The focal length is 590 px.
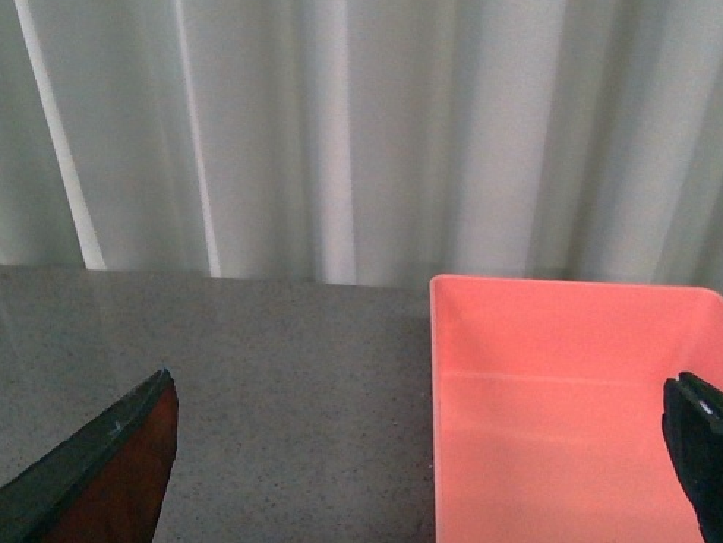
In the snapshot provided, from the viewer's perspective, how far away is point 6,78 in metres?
0.62

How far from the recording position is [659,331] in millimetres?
507

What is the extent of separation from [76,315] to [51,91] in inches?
9.38

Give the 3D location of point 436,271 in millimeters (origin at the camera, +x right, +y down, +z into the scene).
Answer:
(90, 0, 699)

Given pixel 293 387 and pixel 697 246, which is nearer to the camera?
pixel 293 387

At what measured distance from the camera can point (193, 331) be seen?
605 mm

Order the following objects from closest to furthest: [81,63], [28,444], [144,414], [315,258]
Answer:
1. [144,414]
2. [28,444]
3. [81,63]
4. [315,258]

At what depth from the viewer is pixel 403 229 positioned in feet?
2.18

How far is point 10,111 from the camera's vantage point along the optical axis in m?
0.65

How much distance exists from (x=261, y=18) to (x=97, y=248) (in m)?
0.34

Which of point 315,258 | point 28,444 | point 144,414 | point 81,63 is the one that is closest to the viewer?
point 144,414

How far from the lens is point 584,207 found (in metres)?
0.64

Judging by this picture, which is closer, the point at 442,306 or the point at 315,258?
the point at 442,306

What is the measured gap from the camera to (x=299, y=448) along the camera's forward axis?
468 mm

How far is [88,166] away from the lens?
65.1cm

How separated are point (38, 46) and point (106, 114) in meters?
0.09

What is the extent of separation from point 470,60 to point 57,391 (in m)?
0.49

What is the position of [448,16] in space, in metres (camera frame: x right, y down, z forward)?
(0.083, -0.244, 0.550)

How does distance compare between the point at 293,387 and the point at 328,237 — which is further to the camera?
the point at 328,237

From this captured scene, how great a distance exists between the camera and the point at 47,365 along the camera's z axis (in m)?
0.56

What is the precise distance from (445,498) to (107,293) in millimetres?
449

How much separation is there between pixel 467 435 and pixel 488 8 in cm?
37.9

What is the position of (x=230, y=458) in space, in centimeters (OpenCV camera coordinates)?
(-10.3, 14.7, 46.1)
